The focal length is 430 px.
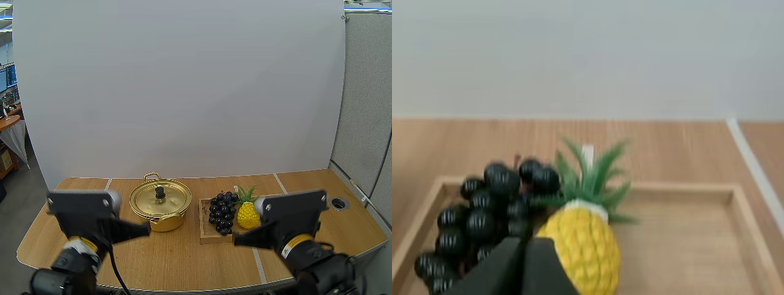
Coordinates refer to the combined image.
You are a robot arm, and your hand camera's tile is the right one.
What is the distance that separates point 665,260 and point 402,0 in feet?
1.192

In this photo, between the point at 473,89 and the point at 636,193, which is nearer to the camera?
the point at 636,193

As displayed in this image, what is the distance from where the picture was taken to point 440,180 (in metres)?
0.369

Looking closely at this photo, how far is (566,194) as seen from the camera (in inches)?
12.07

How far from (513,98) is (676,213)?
24.0cm

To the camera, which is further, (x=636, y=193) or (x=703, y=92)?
(x=703, y=92)

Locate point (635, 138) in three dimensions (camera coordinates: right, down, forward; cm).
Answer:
(5.1, -1.1, 47.3)

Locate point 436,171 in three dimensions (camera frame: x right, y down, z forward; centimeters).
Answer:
(-15.0, 2.3, 42.2)

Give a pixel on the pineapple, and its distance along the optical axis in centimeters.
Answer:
(586,246), 24.9 centimeters

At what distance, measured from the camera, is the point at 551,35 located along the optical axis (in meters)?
0.453

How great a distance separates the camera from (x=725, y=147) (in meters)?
0.454

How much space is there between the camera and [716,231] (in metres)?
0.339

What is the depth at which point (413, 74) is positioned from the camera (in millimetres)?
484

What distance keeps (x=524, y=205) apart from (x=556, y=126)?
0.640ft

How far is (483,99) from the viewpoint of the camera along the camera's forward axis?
49.9 centimetres

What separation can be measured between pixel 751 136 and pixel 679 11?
0.156 meters

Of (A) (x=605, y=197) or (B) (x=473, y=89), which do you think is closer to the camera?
(A) (x=605, y=197)

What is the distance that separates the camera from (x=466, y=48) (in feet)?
1.522
